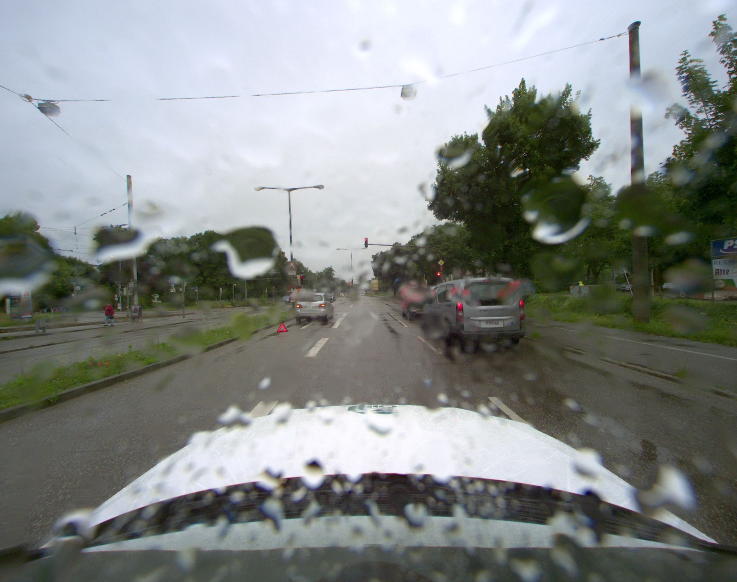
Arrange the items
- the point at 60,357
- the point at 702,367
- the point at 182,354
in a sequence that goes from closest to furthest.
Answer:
the point at 702,367, the point at 60,357, the point at 182,354

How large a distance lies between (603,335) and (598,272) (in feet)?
229

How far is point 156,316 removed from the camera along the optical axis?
32.4 m

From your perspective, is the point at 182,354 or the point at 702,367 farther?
the point at 182,354

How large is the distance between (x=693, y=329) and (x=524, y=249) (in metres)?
7.96

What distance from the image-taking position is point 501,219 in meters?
16.9

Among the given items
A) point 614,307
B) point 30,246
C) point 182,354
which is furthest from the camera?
point 30,246

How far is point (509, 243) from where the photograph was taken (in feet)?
54.4

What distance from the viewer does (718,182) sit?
7024 mm

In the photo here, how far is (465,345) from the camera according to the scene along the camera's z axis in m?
7.21

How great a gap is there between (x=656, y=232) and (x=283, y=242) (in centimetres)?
2412

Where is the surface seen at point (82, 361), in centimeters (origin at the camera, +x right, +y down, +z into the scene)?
(-593, 144, 619)

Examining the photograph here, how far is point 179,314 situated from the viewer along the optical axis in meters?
31.2

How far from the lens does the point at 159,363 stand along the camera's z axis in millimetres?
6451

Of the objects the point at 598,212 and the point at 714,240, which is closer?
the point at 714,240

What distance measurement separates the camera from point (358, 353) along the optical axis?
735cm

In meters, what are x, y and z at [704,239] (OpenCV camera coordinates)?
(36.88, -5.59, 32.99)

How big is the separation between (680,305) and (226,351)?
20.2 m

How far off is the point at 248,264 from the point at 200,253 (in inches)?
553

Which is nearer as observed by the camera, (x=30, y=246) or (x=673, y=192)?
(x=673, y=192)

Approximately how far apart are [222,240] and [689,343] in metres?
76.9

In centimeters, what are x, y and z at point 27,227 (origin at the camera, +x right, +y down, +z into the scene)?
(-5707, -1055, 5000)

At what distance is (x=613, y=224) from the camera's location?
171 ft
